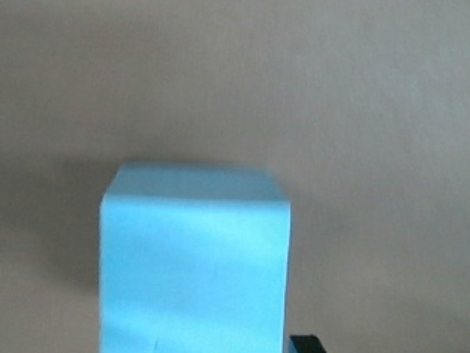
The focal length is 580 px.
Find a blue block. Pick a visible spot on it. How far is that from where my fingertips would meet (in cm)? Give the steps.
Where the fingertips would meet: at (118, 347), depth ≈ 16.4 cm
Blue block: at (193, 238), depth ≈ 18.8 cm
Ahead = object depth − fingertip depth = 18.8 − 16.4 = 2.4 cm
Right of the fingertips ≈ 2.3 cm
Down from the fingertips ≈ -2.7 cm
Distance = √(ahead² + right² + down²) = √(2.4² + 2.3² + (-2.7)²) = 4.3 cm
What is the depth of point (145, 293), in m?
0.192
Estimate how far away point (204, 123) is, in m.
0.241
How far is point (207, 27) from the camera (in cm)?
23.5
